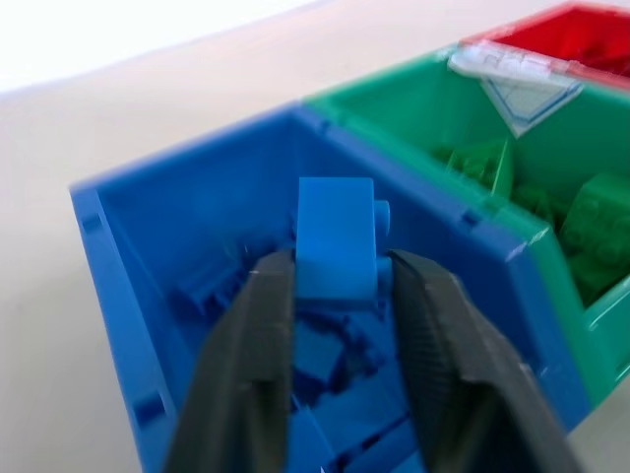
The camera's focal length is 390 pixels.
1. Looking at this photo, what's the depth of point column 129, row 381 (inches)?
That's 4.1 inches.
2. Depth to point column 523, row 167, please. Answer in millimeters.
Somewhere near 243 millimeters.
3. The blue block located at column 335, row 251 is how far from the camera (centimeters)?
The depth is 9.4 centimeters.
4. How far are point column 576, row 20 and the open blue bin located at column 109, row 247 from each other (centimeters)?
About 36.8 centimeters apart.
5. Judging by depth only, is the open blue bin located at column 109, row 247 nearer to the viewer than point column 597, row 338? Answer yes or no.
no
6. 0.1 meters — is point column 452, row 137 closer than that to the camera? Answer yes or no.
no
